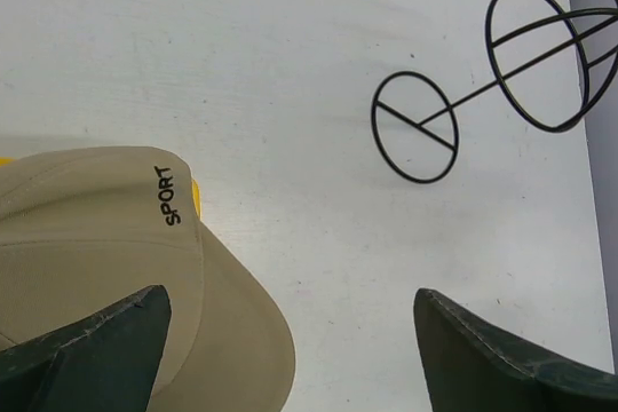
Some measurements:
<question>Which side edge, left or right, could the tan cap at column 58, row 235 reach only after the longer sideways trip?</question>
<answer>Right.</answer>
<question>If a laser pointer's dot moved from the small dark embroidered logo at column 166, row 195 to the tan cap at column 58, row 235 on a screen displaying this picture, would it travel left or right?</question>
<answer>Left.</answer>
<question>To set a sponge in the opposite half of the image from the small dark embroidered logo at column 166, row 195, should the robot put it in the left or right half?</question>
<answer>Right.</answer>
